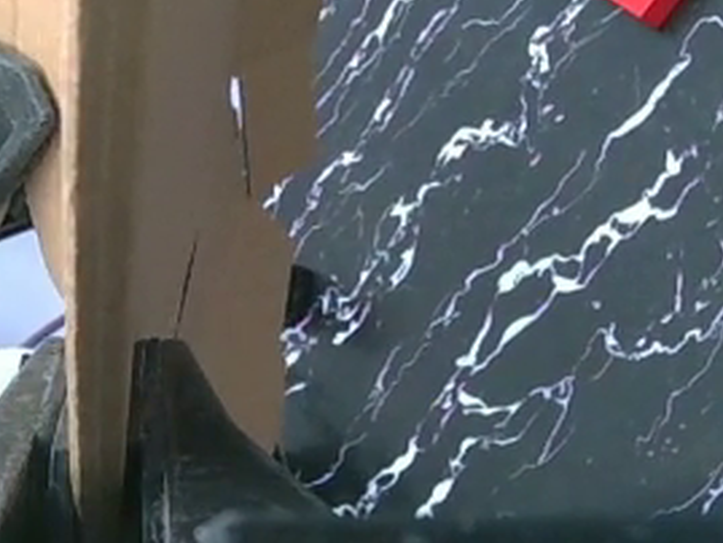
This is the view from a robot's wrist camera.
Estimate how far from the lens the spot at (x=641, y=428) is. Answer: 18.0 inches
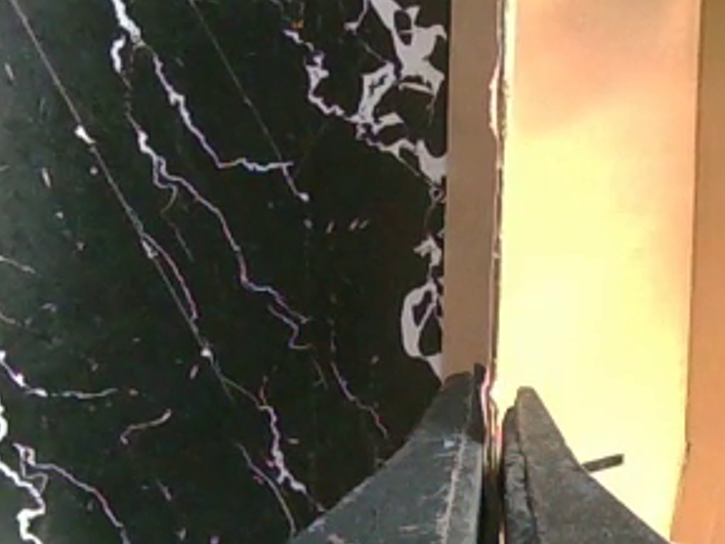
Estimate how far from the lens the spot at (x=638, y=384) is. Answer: 13.8 inches
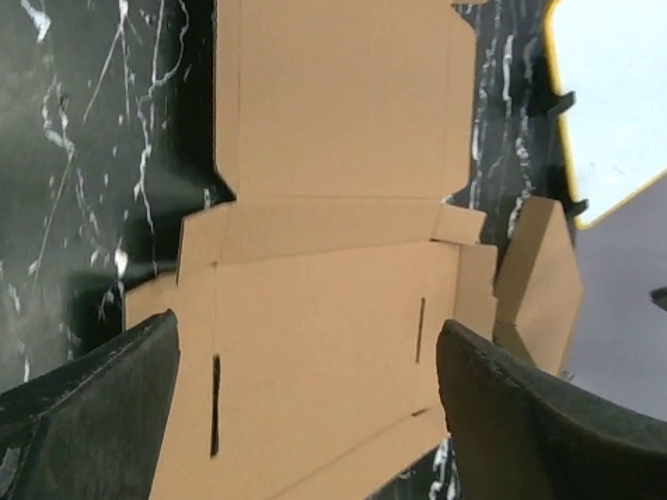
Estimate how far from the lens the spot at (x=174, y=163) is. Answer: 8.4 inches
